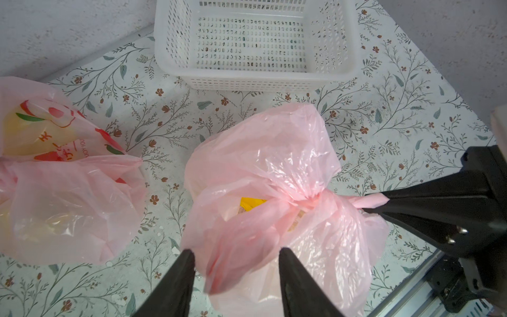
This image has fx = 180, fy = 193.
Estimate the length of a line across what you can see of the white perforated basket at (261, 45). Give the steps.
Real size ≈ 35.0 cm
Opposite edges: (155, 45), (359, 45)
Size in the image = 359 − 155 = 204 px
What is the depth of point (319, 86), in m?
0.321
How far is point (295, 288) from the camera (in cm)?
7.1
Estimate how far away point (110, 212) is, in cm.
24.9
